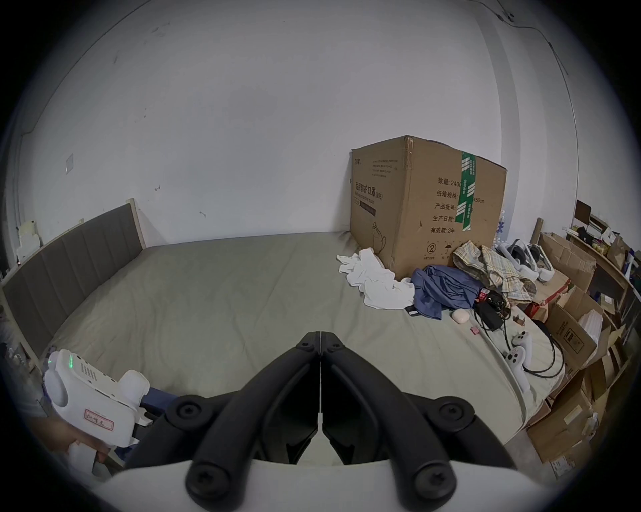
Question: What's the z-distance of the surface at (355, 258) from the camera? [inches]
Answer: 30.0

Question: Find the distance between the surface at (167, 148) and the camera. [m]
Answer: 0.801

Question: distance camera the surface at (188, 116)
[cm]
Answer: 74.1

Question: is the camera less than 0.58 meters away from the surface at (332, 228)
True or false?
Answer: false

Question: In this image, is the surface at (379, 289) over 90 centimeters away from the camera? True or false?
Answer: false

